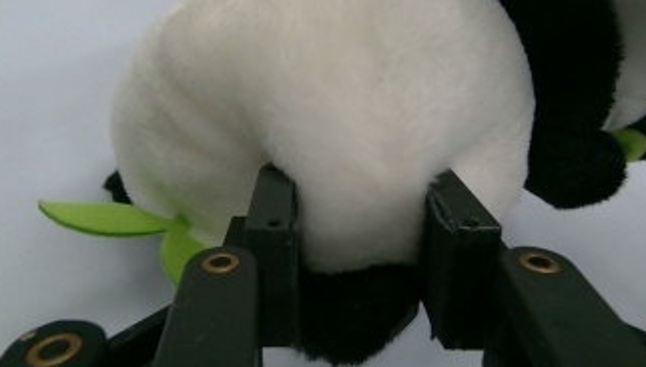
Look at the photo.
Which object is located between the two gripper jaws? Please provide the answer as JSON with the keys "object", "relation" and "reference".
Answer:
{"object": "plush toy", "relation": "between", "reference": "gripper jaws"}
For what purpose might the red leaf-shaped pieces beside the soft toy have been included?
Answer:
The leaf-shaped pieces are green rather than red, and they are probably decorative.
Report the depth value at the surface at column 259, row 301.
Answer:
6.6 centimetres
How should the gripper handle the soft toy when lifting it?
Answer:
The gripper should close gently but firmly around a thick part of the stuffed body and avoid pulling on the thin leaf-shaped pieces.
